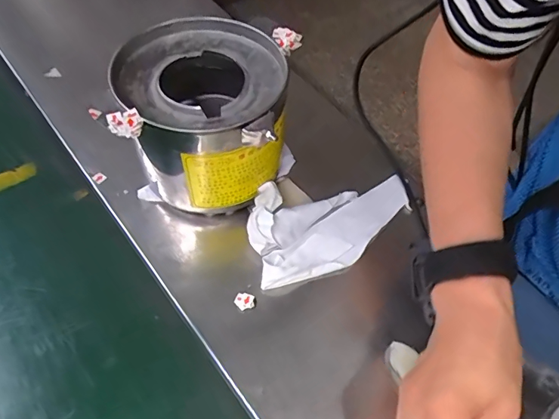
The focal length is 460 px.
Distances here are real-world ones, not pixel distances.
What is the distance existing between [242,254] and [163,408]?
5.69 inches

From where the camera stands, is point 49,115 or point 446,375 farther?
point 49,115

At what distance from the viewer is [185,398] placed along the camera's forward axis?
363 millimetres

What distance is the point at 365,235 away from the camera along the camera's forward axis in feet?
1.40

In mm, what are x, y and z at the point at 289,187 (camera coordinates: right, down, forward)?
(10, -22, 454)

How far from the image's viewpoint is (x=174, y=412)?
357 mm

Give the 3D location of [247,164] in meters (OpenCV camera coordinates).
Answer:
(-0.027, -0.037, 0.381)

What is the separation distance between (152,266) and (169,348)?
0.07 m

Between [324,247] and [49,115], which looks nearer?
[324,247]

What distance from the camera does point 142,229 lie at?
0.43m

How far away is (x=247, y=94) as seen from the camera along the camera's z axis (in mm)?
382

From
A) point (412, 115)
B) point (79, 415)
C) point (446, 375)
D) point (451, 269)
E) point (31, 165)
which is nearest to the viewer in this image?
point (446, 375)

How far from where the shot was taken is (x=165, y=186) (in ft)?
1.43

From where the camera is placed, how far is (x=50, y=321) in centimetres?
39.4

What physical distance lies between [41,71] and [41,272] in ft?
0.77

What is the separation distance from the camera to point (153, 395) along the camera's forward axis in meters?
0.36

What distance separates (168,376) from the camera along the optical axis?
14.64 inches

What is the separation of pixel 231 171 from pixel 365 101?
4.212ft

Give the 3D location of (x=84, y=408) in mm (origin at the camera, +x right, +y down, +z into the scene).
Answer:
(-152, 155, 357)

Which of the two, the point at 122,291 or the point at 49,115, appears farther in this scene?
the point at 49,115

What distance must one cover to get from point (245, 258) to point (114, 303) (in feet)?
0.40

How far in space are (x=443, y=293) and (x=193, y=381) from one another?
211mm

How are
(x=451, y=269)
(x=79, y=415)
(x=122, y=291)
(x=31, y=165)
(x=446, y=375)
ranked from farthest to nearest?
(x=31, y=165), (x=122, y=291), (x=79, y=415), (x=451, y=269), (x=446, y=375)
